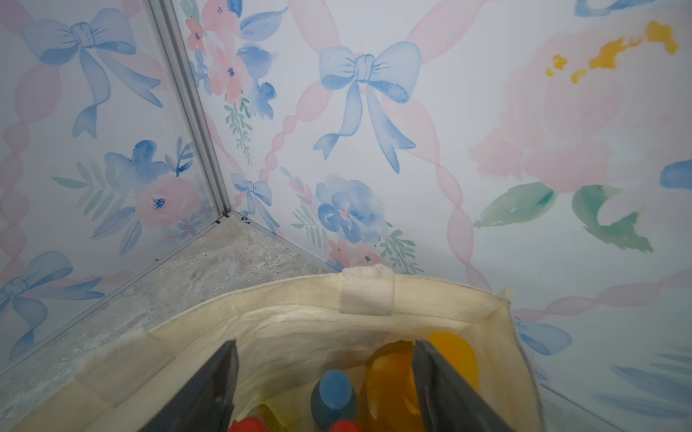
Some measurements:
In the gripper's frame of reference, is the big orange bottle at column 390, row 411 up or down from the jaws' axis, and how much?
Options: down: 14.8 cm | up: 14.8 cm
down: 14.8 cm
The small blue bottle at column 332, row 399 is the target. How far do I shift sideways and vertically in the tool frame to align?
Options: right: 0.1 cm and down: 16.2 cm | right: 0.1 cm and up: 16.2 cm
right: 0.1 cm and down: 16.2 cm
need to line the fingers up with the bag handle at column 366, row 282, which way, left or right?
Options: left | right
right
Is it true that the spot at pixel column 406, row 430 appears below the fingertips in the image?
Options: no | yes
yes
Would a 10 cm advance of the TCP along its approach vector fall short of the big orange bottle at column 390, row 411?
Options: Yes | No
No
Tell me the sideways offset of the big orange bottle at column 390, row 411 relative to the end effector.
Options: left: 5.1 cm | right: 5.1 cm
right: 5.1 cm
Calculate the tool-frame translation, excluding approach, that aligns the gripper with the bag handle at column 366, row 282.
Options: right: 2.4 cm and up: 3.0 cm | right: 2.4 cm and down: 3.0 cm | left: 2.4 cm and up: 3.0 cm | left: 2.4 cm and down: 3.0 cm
right: 2.4 cm and down: 3.0 cm
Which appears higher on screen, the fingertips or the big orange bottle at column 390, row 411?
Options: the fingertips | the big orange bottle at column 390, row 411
the fingertips
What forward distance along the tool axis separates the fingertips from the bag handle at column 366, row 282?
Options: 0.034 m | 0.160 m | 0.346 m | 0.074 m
0.074 m
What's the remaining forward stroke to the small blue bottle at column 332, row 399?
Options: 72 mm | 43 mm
72 mm
